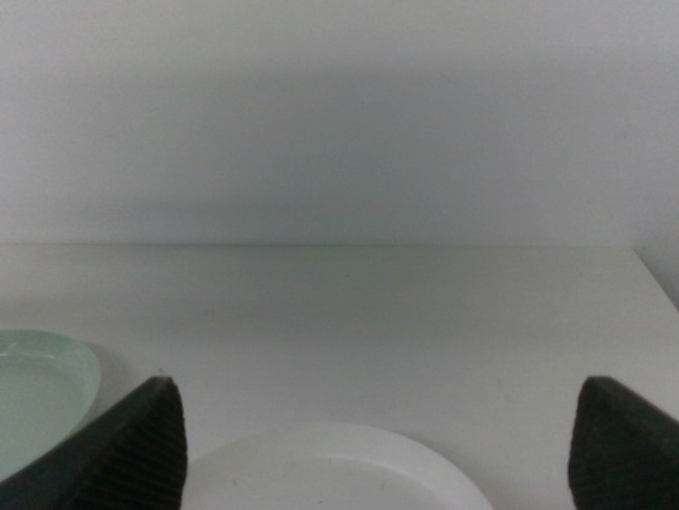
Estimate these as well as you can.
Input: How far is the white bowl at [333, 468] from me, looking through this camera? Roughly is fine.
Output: From the lens, the white bowl at [333, 468] is about 36 cm away.
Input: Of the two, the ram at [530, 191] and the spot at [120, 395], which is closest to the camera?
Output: No ram in view, so I can't say.
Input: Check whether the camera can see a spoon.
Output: No.
